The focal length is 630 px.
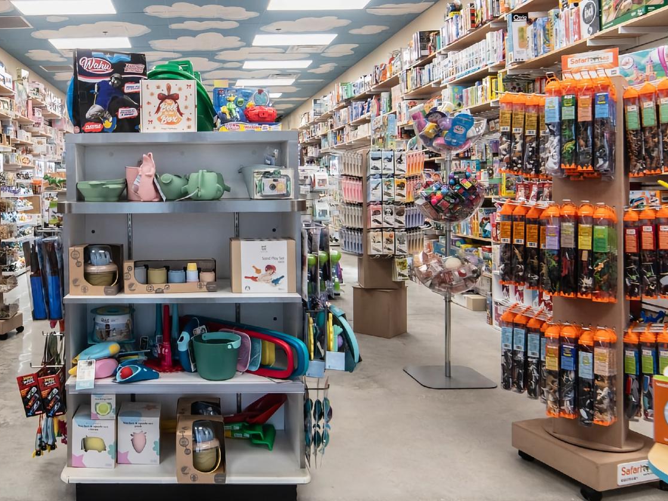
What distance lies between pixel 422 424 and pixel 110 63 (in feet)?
7.73

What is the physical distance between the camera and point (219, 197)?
244 centimetres

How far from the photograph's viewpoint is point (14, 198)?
6.99 m

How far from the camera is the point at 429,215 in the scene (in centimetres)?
415

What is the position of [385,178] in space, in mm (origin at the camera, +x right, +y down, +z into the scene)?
(442, -616, 5435)

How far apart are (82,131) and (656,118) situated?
2.25 metres

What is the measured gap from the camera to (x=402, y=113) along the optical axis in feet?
27.7

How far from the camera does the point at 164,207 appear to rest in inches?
92.4

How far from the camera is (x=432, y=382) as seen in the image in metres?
4.15

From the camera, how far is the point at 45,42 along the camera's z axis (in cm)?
1019

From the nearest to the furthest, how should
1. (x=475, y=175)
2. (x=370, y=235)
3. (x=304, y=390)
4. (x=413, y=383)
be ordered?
1. (x=304, y=390)
2. (x=413, y=383)
3. (x=370, y=235)
4. (x=475, y=175)

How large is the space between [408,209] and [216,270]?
10.1 ft

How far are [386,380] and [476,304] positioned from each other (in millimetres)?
2739

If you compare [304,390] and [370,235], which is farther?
[370,235]

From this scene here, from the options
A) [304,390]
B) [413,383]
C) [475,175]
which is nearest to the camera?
[304,390]

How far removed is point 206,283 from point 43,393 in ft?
2.53

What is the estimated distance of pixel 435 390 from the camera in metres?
4.03

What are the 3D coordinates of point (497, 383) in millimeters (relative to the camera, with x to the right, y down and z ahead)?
(1077, 876, 4187)

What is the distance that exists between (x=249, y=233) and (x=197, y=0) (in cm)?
625

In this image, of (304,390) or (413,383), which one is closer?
(304,390)

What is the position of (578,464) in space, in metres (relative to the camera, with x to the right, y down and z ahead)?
(1.02, 0.90, 2.66)

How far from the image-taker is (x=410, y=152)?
5467mm

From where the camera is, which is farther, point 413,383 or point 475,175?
point 475,175
